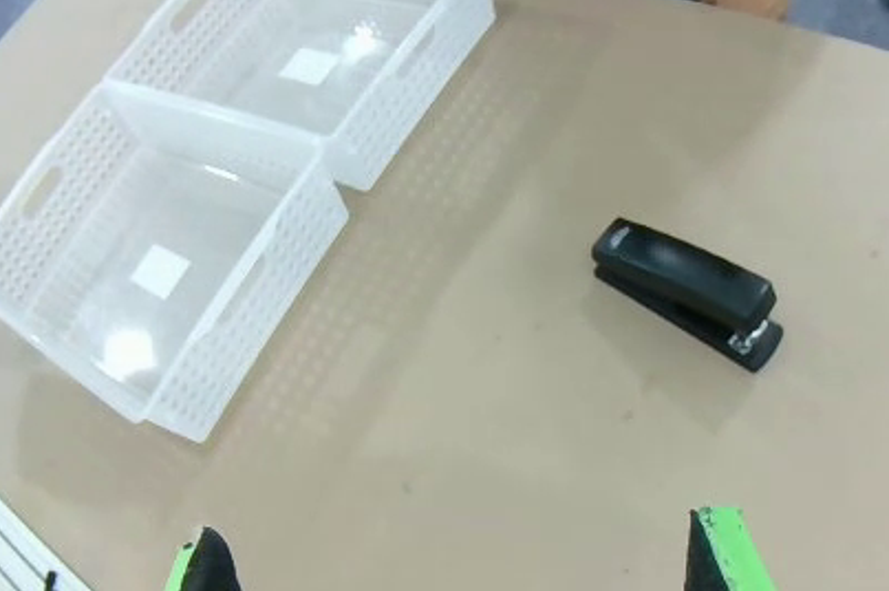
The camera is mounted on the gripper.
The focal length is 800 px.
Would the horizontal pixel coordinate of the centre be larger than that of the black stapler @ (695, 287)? no
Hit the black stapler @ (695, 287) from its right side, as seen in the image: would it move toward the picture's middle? yes
